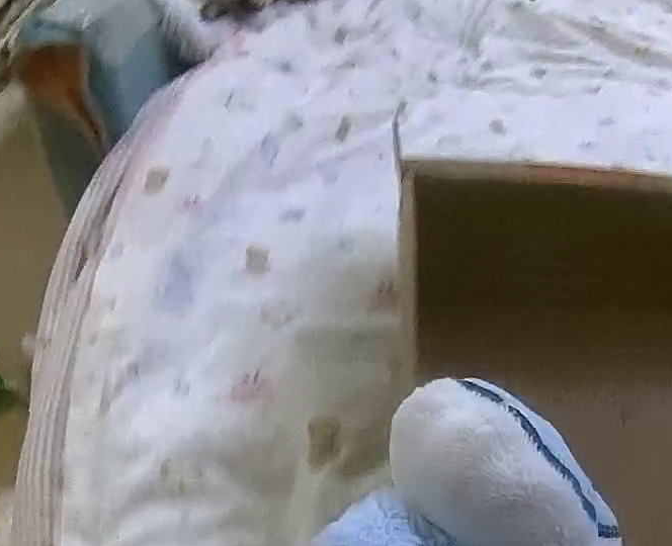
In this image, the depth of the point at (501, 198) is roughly 0.253 metres.
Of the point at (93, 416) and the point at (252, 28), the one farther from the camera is the point at (252, 28).
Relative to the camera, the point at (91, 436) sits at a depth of 0.320 metres.
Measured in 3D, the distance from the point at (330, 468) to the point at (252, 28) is 0.597 metres.
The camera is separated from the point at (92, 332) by 0.365 metres.
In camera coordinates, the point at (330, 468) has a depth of 0.305 metres.
